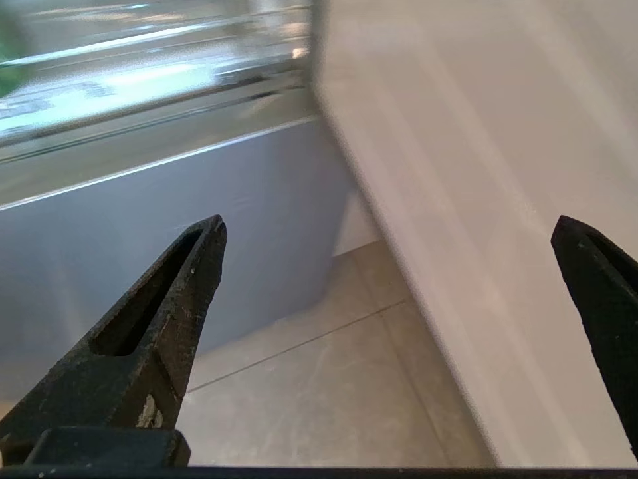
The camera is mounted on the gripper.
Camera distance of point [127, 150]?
~393 mm
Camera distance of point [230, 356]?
~1102 mm
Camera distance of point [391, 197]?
~307 mm
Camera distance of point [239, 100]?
~421 mm
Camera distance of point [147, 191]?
~423 mm
